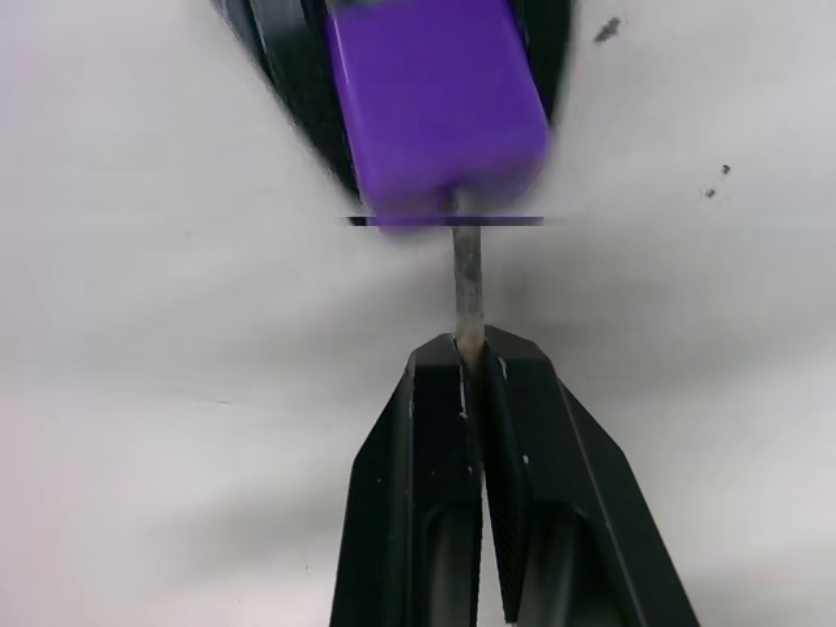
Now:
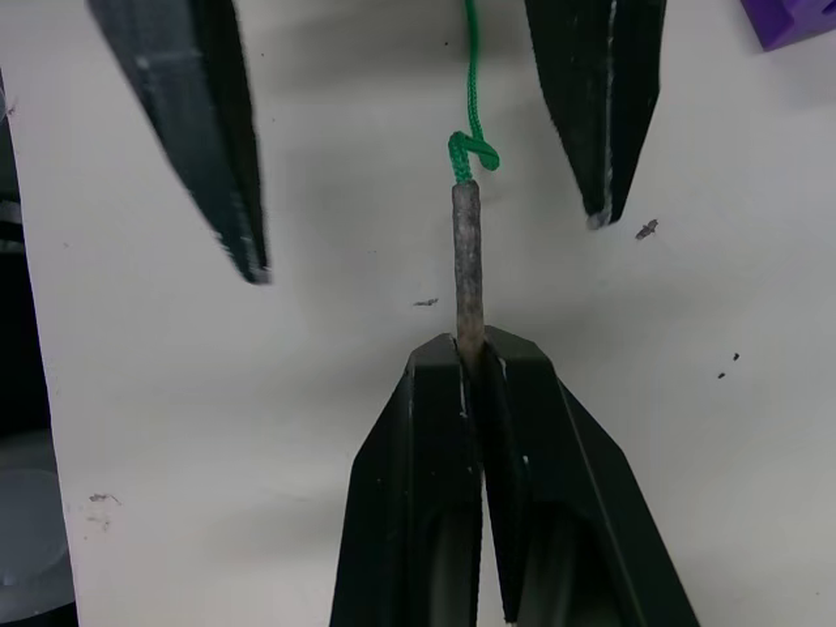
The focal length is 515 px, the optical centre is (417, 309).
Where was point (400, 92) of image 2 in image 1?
out of view
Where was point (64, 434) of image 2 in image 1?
out of view
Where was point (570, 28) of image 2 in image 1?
moved
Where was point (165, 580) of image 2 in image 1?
[51, 518]
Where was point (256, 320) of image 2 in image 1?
[132, 185]
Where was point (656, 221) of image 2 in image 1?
[617, 19]
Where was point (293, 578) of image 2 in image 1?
[213, 494]
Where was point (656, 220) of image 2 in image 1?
[617, 18]
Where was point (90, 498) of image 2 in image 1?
out of view
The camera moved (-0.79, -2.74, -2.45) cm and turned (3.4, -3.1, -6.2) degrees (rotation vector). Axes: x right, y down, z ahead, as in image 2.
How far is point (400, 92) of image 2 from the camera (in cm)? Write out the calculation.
In image 1: out of view, so can't triangulate
Depth ~ 14.0 cm
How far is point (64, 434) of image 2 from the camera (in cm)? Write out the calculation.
In image 1: out of view, so can't triangulate
Depth ~ 12.9 cm
